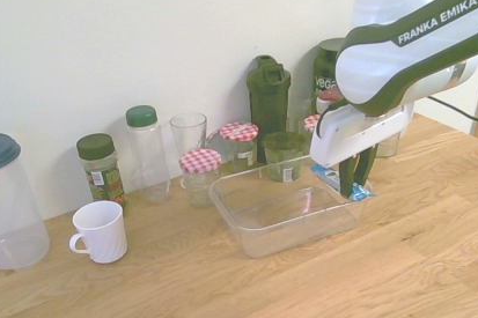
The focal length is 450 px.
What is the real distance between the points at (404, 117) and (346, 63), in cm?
26.7
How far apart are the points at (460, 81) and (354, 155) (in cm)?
20.3
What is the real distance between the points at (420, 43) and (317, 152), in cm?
24.9
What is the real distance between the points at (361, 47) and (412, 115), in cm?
28.9
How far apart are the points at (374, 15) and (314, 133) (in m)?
0.170
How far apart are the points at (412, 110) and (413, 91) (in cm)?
24.2
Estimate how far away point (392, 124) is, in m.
0.718
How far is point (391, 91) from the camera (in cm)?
48.2
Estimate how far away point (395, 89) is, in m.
0.478
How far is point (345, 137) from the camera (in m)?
0.665
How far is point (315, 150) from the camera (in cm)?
67.1
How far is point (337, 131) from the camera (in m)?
0.640
